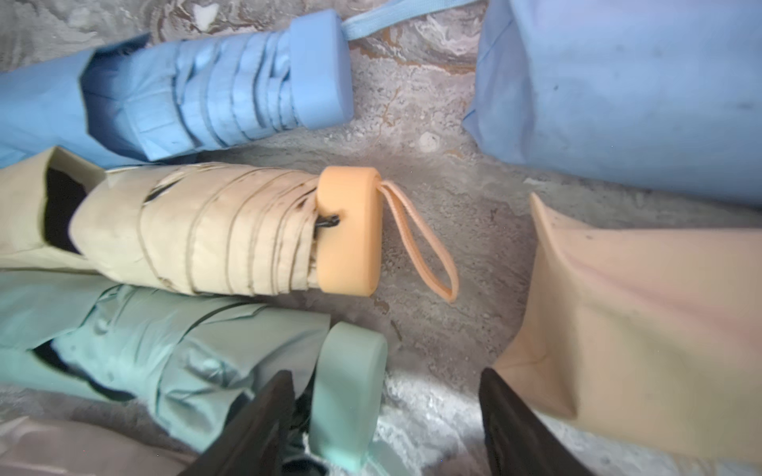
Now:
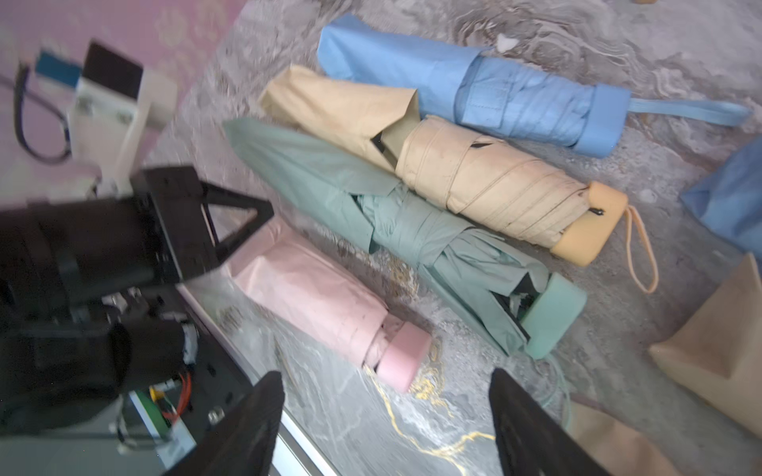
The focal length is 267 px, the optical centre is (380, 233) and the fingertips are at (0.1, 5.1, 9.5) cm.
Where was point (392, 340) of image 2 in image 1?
out of view
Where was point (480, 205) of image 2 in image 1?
[201, 278]
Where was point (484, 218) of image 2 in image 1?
[224, 289]
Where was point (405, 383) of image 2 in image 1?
out of view
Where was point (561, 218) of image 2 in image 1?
[293, 253]
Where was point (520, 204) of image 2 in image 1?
[237, 258]
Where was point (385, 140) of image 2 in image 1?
[70, 232]
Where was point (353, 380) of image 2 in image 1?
out of view
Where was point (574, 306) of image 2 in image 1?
[360, 372]
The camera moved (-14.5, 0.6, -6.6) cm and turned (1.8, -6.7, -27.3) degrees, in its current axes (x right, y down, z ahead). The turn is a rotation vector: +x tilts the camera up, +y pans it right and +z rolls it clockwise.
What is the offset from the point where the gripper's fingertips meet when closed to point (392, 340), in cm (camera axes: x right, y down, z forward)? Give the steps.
Match in image 1: out of view, so can't triangulate
Estimated depth ~ 19.5 cm
Right of the camera ~ 0.8 cm
Down from the camera ~ 7.3 cm
From the fingertips = (right, down, depth) - fingertips = (0.8, 7.3, 19.5) - (0.1, 5.1, 9.5) = (0.7, 2.2, 10.0) cm
Between the fingers? no
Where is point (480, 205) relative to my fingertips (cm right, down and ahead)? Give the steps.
Match in image 1: (201, 278)
Lens distortion: small
Corrected for the turn = (201, 278) rotated by (-1.8, 6.7, 27.3) degrees = (240, 209)
Parallax in x = 240 - 480 = -240 px
Pixels from centre = 240 - 380 = -140 px
Depth = (focal length * move right - pixels from centre * move ahead) / parallax = (267 * (-14.5) - (-140) * (-6.6)) / (-240) = (-3871.5 - 924) / (-240) = -4795.5 / (-240) = 20.0 cm
Right of the camera = (x - centre x) * depth / focal length = (480 - 380) * 20.0 / 267 = 7.5 cm
Down from the camera = (y - centre y) * depth / focal length = (205 - 233) * 20.0 / 267 = -2.1 cm
From the fingertips = (right, down, depth) - fingertips = (7.5, -2.1, 20.0) - (0.1, 5.1, 9.5) = (7.4, -7.2, 10.5) cm
Between the fingers? no
